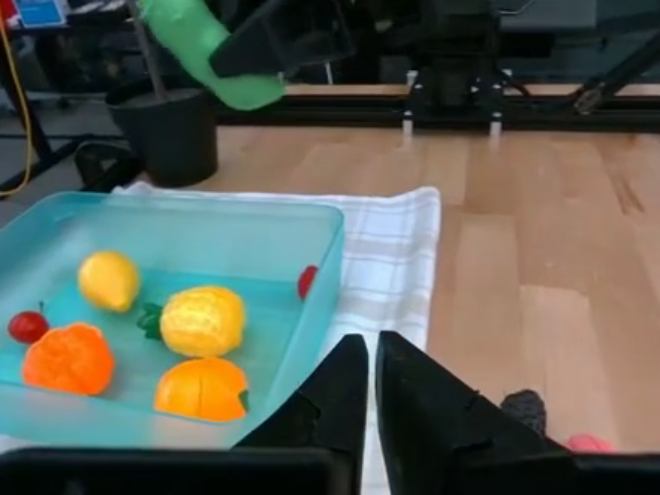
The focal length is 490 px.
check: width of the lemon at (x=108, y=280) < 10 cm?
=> Yes
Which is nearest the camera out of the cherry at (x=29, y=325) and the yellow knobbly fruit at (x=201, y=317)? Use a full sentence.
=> In the depth comparison of the cherry at (x=29, y=325) and the yellow knobbly fruit at (x=201, y=317), the closer one is the yellow knobbly fruit.
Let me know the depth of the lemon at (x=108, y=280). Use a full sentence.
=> The depth of the lemon at (x=108, y=280) is 35.2 cm.
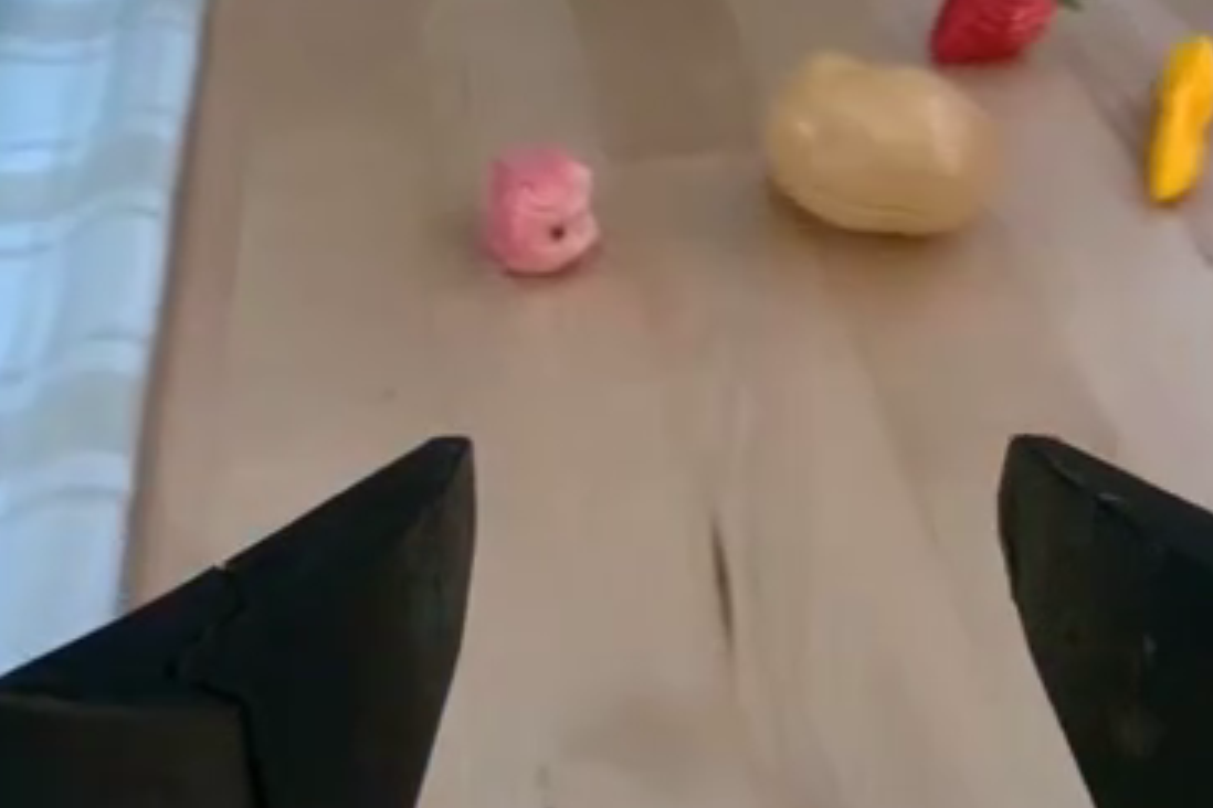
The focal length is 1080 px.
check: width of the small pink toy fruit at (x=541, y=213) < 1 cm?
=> No
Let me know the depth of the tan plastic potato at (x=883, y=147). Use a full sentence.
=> The depth of the tan plastic potato at (x=883, y=147) is 24.3 cm.
